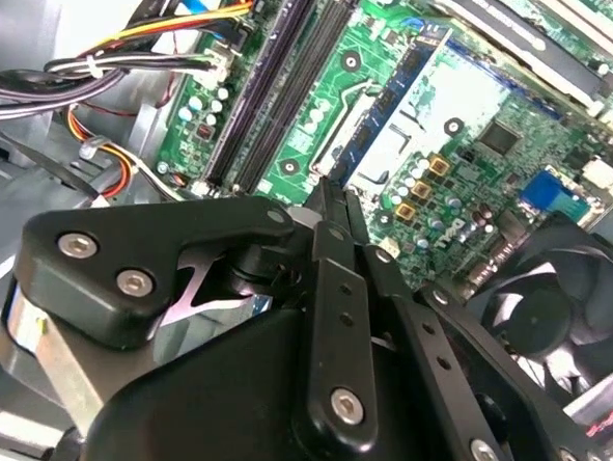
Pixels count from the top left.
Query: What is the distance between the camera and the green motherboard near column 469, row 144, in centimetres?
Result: About 26.1 centimetres
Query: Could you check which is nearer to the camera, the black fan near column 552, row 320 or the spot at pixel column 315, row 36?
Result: The black fan near column 552, row 320
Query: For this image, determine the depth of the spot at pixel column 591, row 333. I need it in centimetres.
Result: About 17.9 centimetres
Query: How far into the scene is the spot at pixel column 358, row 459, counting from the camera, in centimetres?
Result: About 6.3 centimetres
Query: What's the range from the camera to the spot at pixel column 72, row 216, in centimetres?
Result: About 7.8 centimetres
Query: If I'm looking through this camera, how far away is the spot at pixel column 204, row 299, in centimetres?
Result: About 10.3 centimetres
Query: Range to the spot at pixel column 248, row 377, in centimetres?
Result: About 6.8 centimetres
